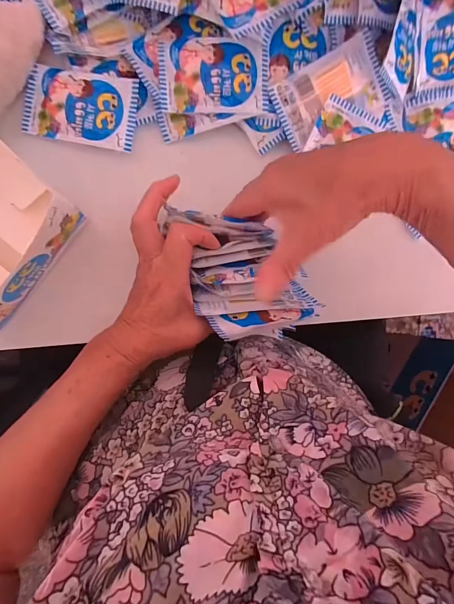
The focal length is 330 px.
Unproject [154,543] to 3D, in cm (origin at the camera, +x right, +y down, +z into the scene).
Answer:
(-3.6, 12.0, 16.4)

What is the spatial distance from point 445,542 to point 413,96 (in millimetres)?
374

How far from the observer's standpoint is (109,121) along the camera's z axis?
1.028ft

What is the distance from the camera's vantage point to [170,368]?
1.050 ft

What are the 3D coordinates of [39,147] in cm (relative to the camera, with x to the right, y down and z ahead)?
(-16.5, -13.6, 29.2)

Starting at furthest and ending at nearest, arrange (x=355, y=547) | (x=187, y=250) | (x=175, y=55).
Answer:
(x=175, y=55), (x=187, y=250), (x=355, y=547)

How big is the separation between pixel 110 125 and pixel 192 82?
8.7cm

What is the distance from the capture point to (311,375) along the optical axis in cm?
32.6

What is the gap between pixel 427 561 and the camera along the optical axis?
162 mm

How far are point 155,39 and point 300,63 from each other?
5.48 inches

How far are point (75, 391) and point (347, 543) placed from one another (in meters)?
0.21

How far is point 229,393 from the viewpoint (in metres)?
0.24

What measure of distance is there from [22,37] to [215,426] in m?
0.36

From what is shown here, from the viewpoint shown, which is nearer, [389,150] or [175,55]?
[389,150]

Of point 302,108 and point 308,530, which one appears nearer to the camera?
point 308,530

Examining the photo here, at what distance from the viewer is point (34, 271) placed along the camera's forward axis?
11.16 inches

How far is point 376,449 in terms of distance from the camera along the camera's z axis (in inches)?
7.94

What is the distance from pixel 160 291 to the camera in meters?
0.27

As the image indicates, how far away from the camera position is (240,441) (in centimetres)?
22.2

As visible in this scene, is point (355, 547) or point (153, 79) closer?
point (355, 547)

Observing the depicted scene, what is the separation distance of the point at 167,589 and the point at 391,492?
0.13 metres

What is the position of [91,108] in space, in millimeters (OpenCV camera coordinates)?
(-127, -182, 312)

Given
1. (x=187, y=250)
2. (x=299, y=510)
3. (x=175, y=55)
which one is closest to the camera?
(x=299, y=510)
